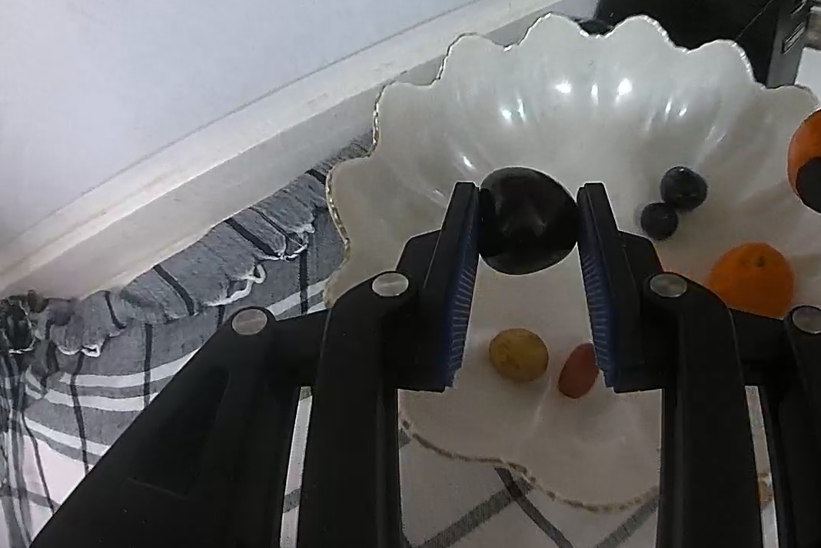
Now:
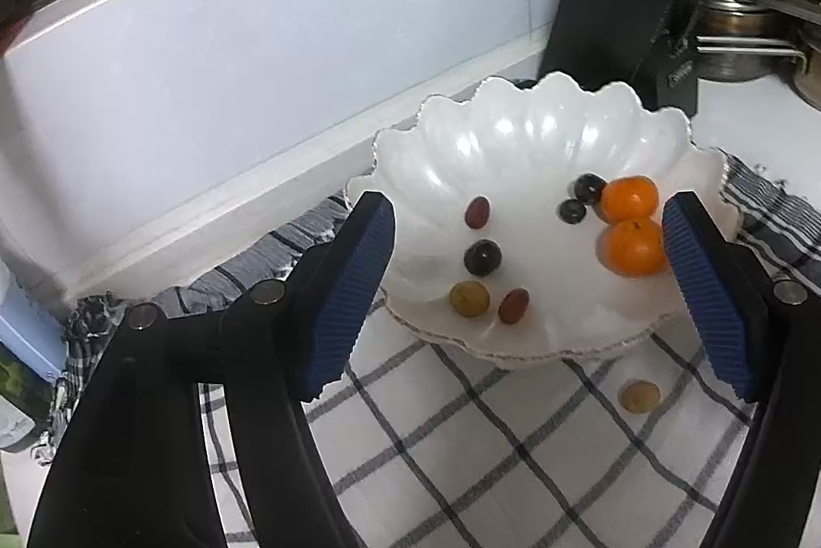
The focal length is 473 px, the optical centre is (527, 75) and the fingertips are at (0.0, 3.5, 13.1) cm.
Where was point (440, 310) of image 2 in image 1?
[473, 370]
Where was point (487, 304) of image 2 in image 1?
[544, 367]
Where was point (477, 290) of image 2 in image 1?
[531, 346]
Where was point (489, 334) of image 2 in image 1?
[541, 418]
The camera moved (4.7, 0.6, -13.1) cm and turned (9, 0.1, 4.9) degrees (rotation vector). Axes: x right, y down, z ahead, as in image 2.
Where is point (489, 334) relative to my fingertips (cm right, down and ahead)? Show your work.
In image 1: (541, 418)
Lens distortion: too large to triangulate
Estimated depth ~ 28.1 cm
Right of the camera ~ -2.6 cm
Down from the camera ~ 17.2 cm
Offset = (right, down, depth) - fingertips = (-2.6, 17.2, 28.1) - (0.0, 3.5, 13.1) = (-2.6, 13.7, 15.0) cm
Between the fingers? no
